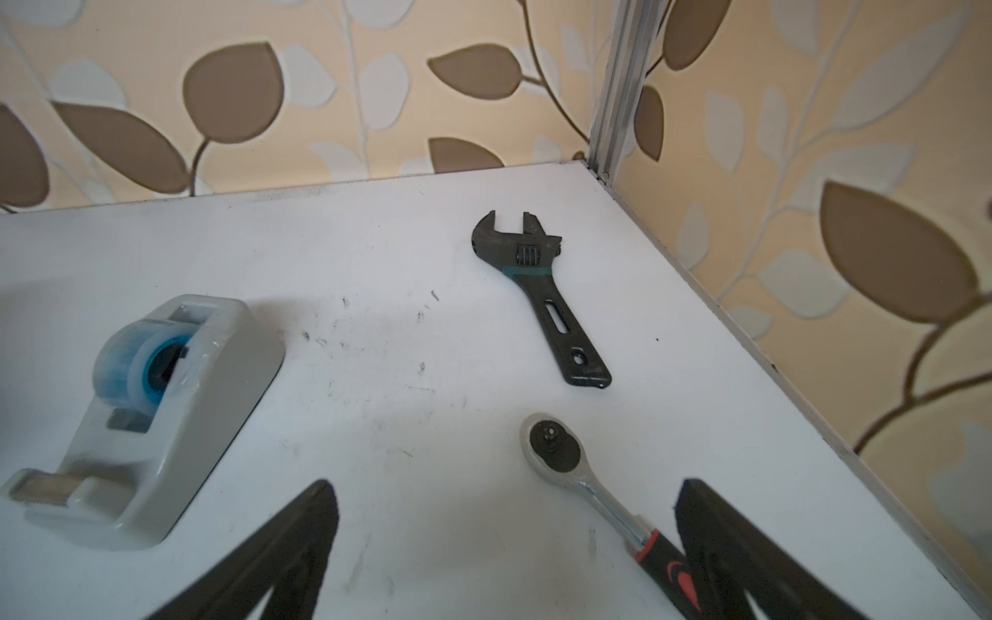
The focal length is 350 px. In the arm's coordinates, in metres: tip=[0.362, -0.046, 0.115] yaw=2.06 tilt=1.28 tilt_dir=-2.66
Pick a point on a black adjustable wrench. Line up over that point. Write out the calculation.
Black adjustable wrench: pixel (521, 254)
Going straight down, the gripper lands at: (497, 581)
Error right in the picture ≈ 0.019 m
Error up in the picture ≈ 0.215 m
Picture right, in the arm's axes = (cos(yaw), sin(yaw)) = (cos(2.06), sin(2.06)) = (-0.470, 0.883)
Picture up, in the arm's axes = (-sin(yaw), cos(yaw)) = (-0.883, -0.470)
Move = error right * picture right + error up * picture up = 0.019 * (-0.470, 0.883) + 0.215 * (-0.883, -0.470) = (-0.199, -0.084) m
New position = tip + move = (0.362, -0.046) + (-0.199, -0.084) = (0.163, -0.130) m
Distance to move = sqrt((-0.199)^2 + (-0.084)^2) = 0.216 m
Already lined up (within 0.02 m)? 0.216 >= 0.02, so no
